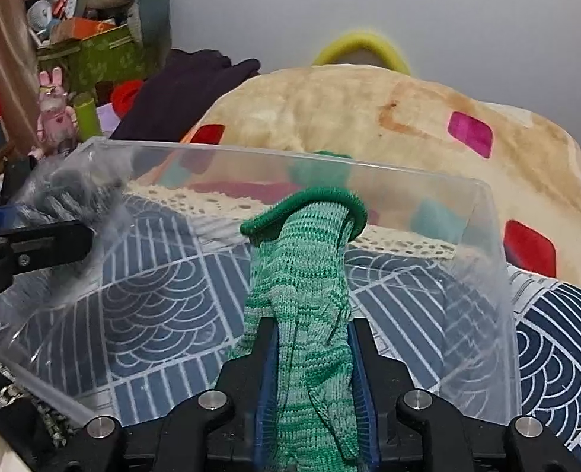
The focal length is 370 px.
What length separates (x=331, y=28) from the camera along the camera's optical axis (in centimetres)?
125.1

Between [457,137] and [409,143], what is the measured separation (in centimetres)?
10.4

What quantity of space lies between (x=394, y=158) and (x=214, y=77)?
0.445 metres

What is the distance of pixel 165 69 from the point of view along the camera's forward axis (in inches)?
27.92

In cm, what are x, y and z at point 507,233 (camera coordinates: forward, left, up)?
(41.1, -27.7, 0.5)

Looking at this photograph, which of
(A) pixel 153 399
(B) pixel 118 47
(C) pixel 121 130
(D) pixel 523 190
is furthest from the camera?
(B) pixel 118 47

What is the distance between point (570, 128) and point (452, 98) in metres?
0.949

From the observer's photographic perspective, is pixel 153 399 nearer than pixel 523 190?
Yes

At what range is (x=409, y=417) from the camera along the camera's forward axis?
0.069 metres

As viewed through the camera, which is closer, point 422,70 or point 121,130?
point 121,130

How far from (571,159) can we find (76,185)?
0.740 meters

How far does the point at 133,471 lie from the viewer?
0.062 metres

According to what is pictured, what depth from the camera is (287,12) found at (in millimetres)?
1262

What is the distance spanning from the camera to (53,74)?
0.809 meters

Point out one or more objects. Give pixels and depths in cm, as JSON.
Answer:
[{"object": "box", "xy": [498, 300], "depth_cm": 11.6}, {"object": "knitted green glove", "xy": [306, 300], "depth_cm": 11.5}]

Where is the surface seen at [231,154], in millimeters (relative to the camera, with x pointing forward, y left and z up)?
(196, 32, 44)

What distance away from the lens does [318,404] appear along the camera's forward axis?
97 millimetres

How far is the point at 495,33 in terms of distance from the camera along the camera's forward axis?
1.014 metres
